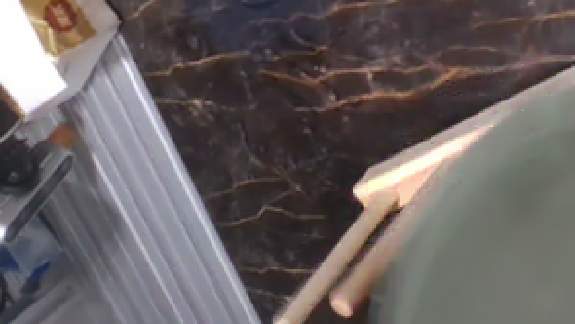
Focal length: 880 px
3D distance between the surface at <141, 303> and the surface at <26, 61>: 0.288 m.
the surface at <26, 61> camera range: 0.505 m.
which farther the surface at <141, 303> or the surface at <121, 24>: The surface at <141, 303>.
